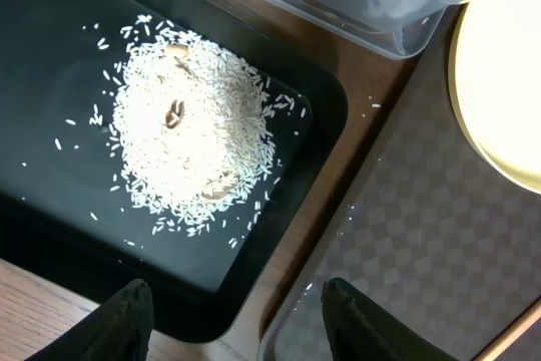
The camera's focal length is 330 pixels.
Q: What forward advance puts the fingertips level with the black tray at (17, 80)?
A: 15.1 cm
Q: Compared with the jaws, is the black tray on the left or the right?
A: left
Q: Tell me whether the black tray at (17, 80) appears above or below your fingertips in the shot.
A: above
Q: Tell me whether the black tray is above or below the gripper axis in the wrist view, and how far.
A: up 3.8 cm
